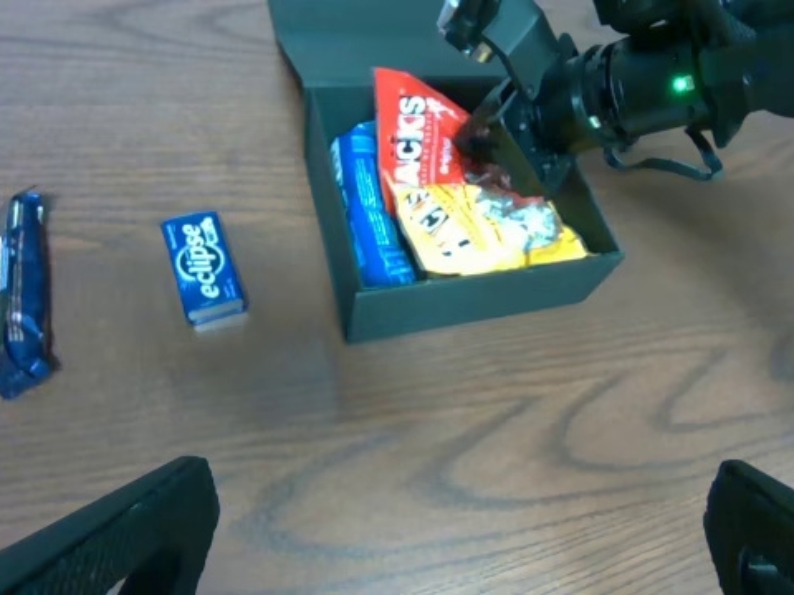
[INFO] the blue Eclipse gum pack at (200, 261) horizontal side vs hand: left
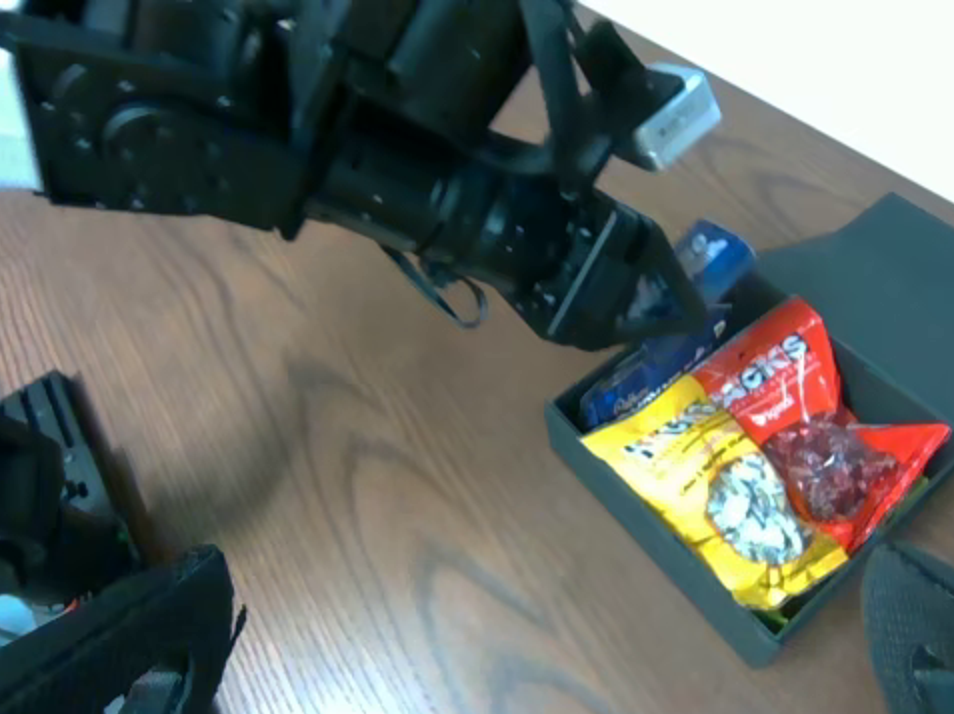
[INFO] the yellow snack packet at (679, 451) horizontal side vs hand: right
